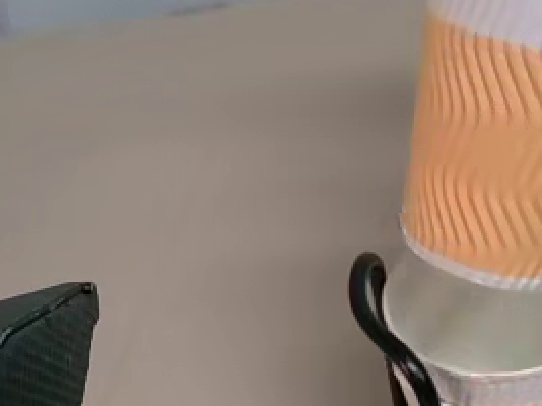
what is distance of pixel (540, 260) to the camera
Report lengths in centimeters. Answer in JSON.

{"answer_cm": 21.4}

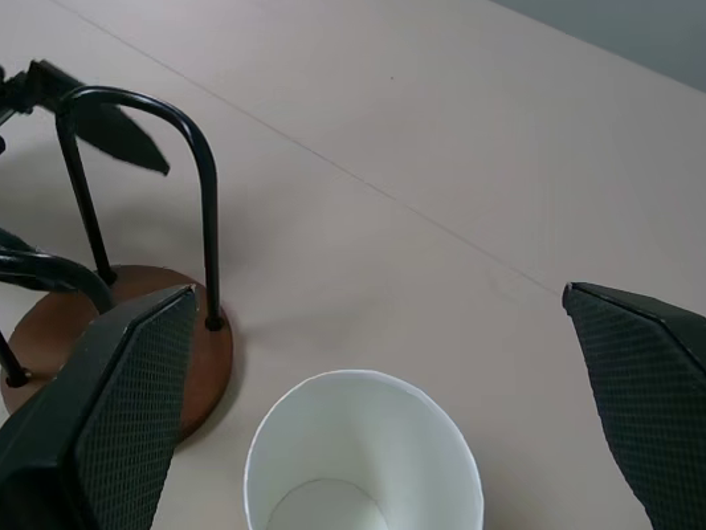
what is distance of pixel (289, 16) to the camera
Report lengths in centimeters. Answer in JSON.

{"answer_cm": 51.7}

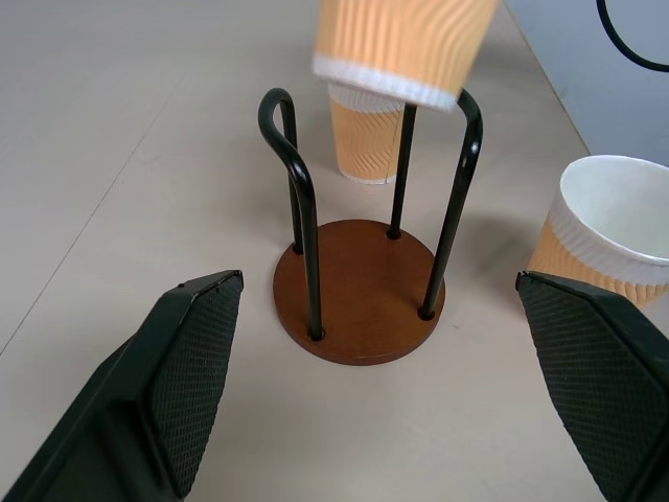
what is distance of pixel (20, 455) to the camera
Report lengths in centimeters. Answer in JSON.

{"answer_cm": 19.7}

